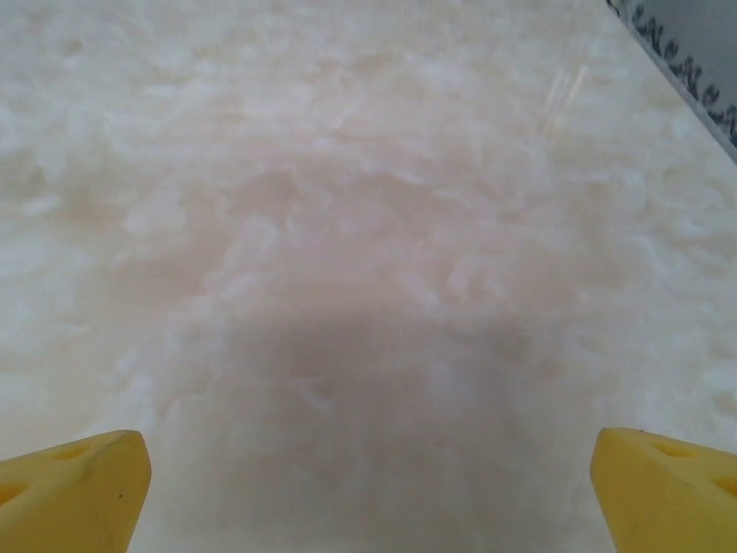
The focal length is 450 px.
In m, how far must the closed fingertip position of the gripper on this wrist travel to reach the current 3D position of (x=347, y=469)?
0.066

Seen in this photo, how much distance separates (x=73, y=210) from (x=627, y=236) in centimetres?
26.0

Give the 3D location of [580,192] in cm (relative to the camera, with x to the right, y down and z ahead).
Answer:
(10.7, -4.5, 22.8)

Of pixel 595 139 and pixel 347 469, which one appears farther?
pixel 595 139

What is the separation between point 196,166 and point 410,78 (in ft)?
0.452

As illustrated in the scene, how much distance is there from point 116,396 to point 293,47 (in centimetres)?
23.0

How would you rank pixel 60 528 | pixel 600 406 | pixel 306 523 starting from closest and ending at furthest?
pixel 60 528, pixel 306 523, pixel 600 406

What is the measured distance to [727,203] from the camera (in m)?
0.229

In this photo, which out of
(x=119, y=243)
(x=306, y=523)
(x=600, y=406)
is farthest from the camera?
(x=119, y=243)

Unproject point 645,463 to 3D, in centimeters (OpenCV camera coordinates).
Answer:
(4.7, 3.1, 7.7)

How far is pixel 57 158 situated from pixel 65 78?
6.8cm

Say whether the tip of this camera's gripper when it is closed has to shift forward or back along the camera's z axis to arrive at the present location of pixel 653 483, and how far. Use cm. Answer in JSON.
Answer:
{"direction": "back", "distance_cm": 1.8}

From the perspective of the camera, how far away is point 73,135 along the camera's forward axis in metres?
0.234

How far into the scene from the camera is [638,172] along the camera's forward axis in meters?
0.239

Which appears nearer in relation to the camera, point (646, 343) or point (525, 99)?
point (646, 343)

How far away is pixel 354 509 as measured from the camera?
147 millimetres

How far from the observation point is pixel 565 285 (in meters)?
0.198

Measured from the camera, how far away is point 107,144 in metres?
0.231

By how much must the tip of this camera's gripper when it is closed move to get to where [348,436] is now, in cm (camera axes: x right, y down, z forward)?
(-0.8, 1.9, 6.5)

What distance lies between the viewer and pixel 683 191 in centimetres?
23.3

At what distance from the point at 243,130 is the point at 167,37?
106 millimetres

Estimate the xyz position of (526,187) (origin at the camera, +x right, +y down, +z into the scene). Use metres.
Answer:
(0.080, -0.048, 0.229)

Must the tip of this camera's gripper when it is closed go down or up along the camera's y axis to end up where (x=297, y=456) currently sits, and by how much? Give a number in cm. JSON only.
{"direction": "down", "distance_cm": 2.4}

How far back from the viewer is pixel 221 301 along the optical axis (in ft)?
0.607

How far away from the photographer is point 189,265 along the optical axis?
0.193 metres

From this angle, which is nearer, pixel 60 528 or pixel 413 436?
pixel 60 528

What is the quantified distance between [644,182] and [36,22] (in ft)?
1.240
